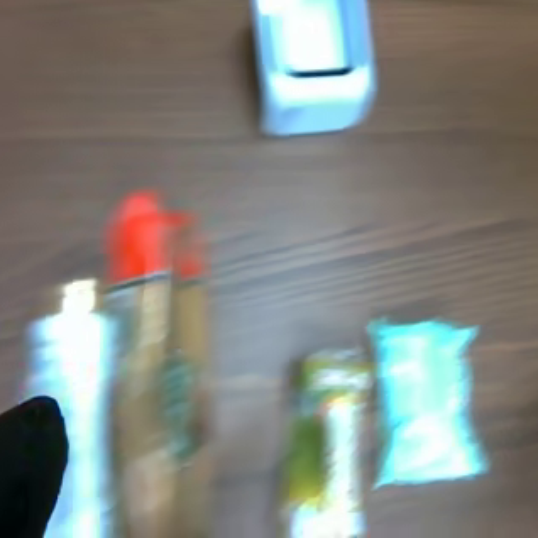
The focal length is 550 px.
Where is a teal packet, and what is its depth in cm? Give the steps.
Location: (427, 403)
Endpoints: (422, 319), (431, 481)
Size in pixels = √((431 − 422)² + (481 − 319)²) = 162 px
True size ≈ 13.0 cm
Depth = focal length × true size ÷ size in pixels = 550 × 13.0 ÷ 162 = 44.1 cm
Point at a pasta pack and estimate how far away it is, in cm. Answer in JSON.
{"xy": [154, 352], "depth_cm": 37.9}
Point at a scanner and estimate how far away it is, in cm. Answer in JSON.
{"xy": [310, 27], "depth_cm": 46.1}
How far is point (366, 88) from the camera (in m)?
0.479
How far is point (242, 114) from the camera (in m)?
0.507
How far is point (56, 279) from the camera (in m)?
0.429
